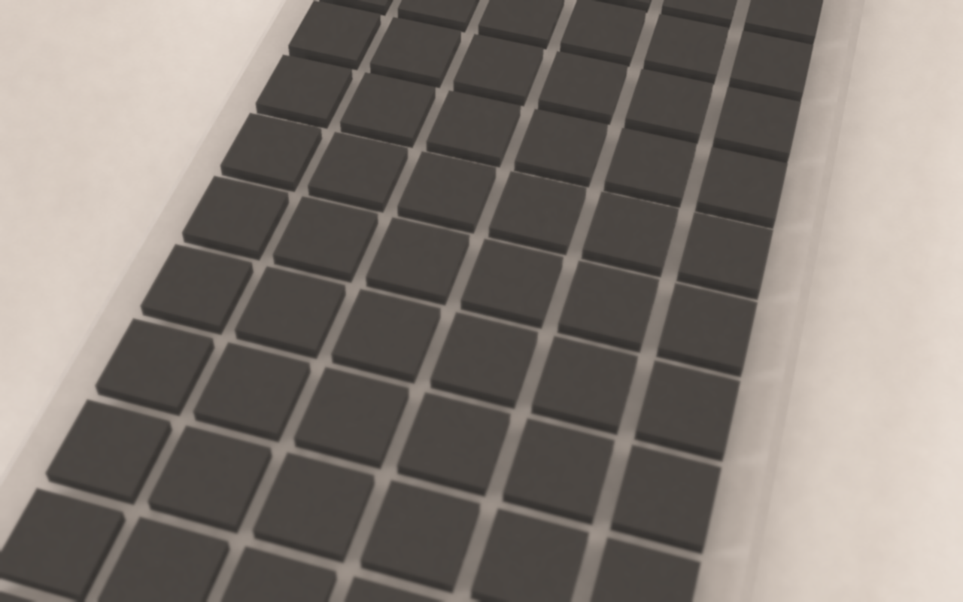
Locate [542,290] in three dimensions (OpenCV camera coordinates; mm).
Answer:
(12, -2, 265)

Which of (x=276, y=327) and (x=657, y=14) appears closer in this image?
(x=276, y=327)

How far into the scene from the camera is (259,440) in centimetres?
24.7

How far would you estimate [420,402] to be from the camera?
0.829 ft

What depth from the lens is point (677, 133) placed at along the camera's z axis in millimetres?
294

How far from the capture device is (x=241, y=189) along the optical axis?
11.03 inches

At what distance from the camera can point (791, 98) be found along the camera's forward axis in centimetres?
30.2

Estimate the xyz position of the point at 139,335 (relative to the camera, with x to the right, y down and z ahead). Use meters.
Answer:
(-0.063, 0.006, 0.257)

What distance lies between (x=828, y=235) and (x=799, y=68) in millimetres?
38

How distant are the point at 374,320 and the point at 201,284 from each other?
0.034m

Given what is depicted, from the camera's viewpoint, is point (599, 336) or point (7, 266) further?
point (7, 266)

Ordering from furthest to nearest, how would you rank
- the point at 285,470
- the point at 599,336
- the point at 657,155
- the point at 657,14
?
the point at 657,14
the point at 657,155
the point at 599,336
the point at 285,470

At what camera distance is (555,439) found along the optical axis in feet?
0.803

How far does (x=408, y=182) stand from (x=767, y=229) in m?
0.072

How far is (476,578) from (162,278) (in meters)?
0.087

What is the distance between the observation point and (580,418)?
0.248 m

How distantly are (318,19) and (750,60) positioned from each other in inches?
3.79

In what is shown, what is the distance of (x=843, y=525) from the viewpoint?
0.834 feet

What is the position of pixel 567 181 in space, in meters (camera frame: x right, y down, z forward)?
(0.018, -0.024, 0.286)

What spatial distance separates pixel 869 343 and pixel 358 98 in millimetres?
117

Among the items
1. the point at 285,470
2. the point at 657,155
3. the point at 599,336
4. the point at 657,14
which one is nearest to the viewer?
the point at 285,470

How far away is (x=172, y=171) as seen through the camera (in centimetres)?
30.6

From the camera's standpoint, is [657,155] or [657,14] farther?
[657,14]
